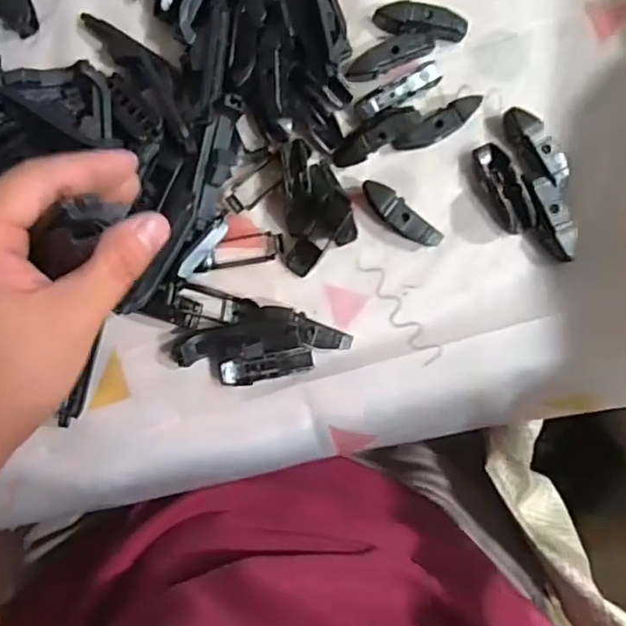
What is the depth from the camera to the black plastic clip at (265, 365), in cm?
32.7
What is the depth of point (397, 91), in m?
0.338
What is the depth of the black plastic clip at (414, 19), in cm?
34.3
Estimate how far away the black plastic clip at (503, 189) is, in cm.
33.4
